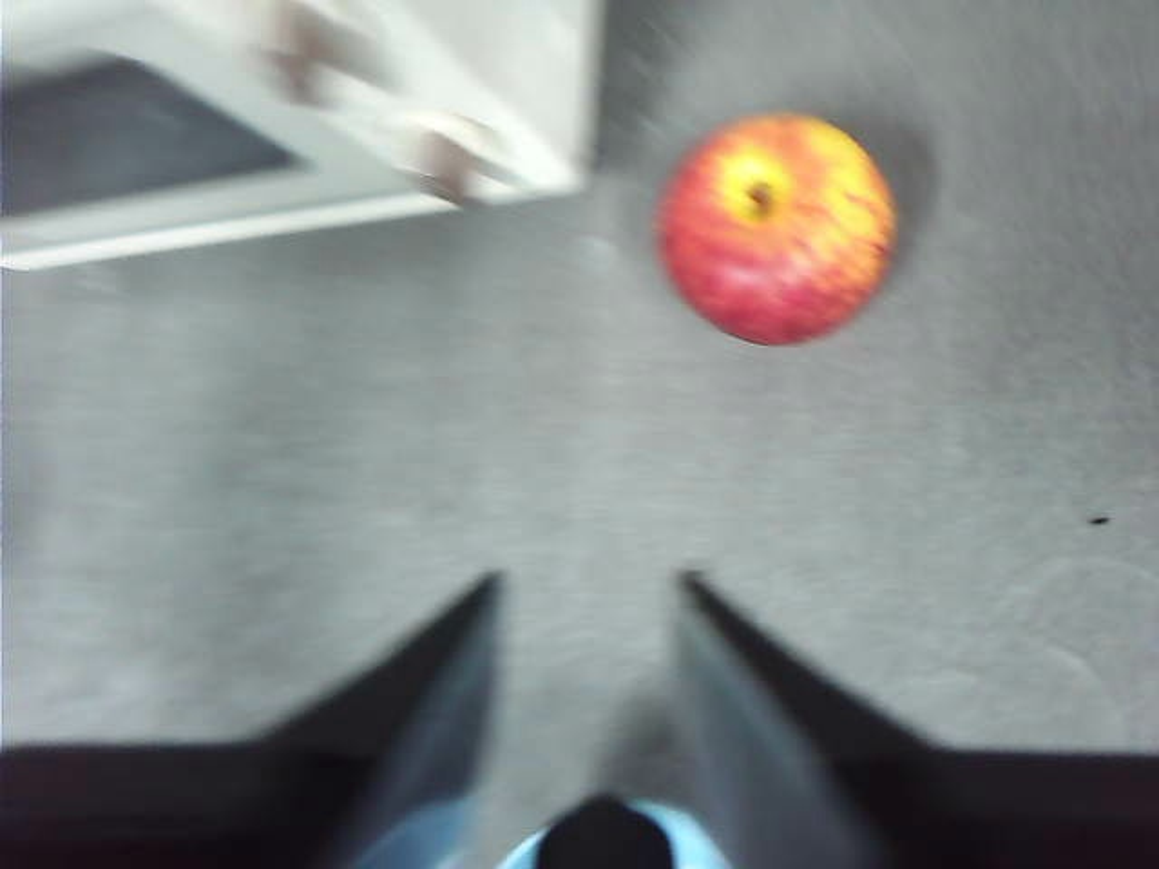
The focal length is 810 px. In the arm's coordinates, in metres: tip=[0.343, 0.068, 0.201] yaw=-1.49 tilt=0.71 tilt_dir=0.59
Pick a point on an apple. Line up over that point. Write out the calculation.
Apple: pixel (781, 227)
Spot straight below the gripper: (782, 614)
Offset right in the image ≈ 0.017 m
Offset up in the image ≈ 0.116 m
Image right, in the arm's axes = (cos(yaw), sin(yaw)) = (cos(-1.49), sin(-1.49)) = (0.081, -0.997)
Image up, in the arm's axes = (-sin(yaw), cos(yaw)) = (0.997, 0.081)
Move = offset right * image right + offset up * image up = 0.017 * (0.081, -0.997) + 0.116 * (0.997, 0.081) = (0.117, -0.008) m
Goal = tip + move = (0.343, 0.068) + (0.117, -0.008) = (0.460, 0.060) m
Distance to move = sqrt(0.117^2 + (-0.008)^2) = 0.117 m
Lined up before the move (within 0.02 m)? 0.117 >= 0.02, so no
